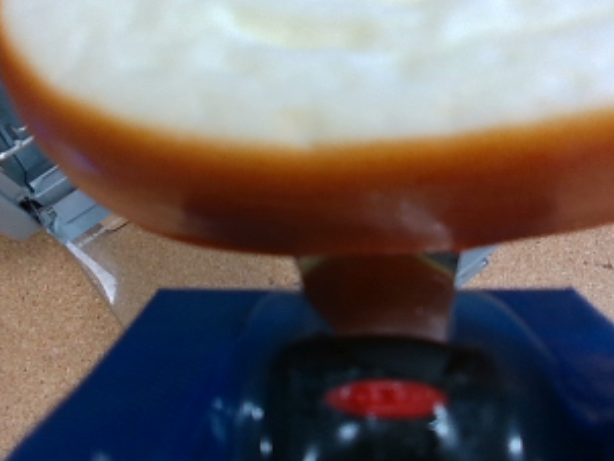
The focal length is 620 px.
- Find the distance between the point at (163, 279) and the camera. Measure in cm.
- 43 centimeters.
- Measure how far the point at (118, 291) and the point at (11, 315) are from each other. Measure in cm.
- 7 centimeters.
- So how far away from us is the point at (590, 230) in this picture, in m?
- 0.42 meters.
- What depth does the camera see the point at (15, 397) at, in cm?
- 41 centimeters.
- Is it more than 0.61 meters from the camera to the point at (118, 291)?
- No.
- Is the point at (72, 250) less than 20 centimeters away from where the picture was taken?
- No.
